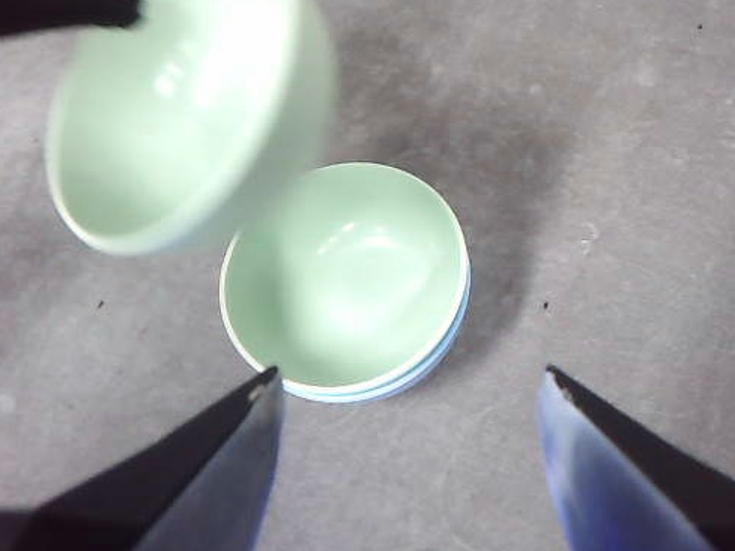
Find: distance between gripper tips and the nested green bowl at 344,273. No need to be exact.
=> Right now, the nested green bowl at 344,273 is 12 inches from the gripper tips.
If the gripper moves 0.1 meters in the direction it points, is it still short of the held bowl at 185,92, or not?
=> yes
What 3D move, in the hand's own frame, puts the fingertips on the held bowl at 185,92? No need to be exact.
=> Using the gripper's own axes, the move from the fingertips to the held bowl at 185,92 is 4 inches left, 1 inch up and 9 inches forward.
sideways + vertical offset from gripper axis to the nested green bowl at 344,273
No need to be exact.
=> To line the gripper up with the nested green bowl at 344,273 in its own frame, it should move 2 inches left and 4 inches down.
